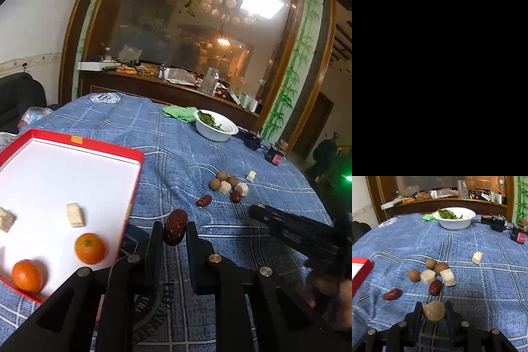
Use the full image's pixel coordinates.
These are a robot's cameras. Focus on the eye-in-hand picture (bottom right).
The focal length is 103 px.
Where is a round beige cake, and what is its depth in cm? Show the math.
Location: (433, 310)
Edge pixels: (424, 316), (444, 307)
Span in pixels = √((444 − 424)² + (316 − 307)²) = 22 px
True span ≈ 2.3 cm
Depth = focal length × true span ÷ span in pixels = 103 × 2.3 ÷ 22 = 10.8 cm
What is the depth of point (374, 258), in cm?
20.9
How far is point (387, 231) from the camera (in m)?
0.379
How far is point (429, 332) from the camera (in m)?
0.109
